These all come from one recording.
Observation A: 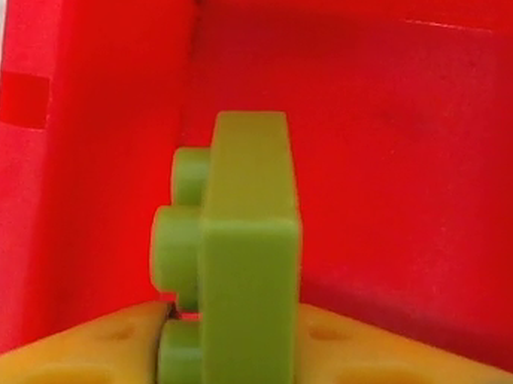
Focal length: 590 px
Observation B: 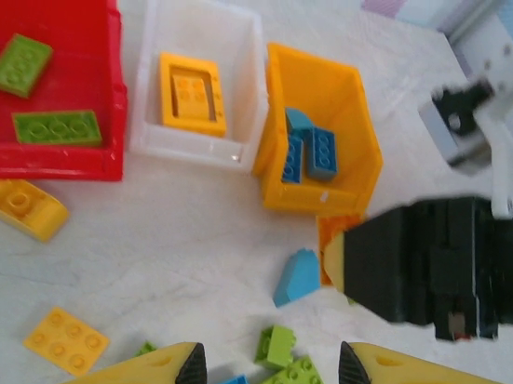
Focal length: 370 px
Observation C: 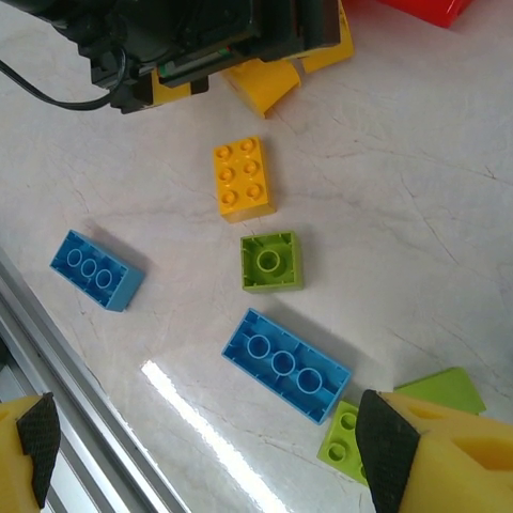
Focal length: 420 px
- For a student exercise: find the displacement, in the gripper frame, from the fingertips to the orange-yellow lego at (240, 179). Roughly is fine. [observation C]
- You'd move 2 centimeters right, 0 centimeters up and 19 centimeters forward.
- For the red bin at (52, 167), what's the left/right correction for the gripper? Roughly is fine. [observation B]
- I'd say 18 centimeters left.
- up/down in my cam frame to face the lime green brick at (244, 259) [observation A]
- Should be up.
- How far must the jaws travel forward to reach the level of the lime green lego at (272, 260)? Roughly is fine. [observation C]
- Looks like 15 centimeters.
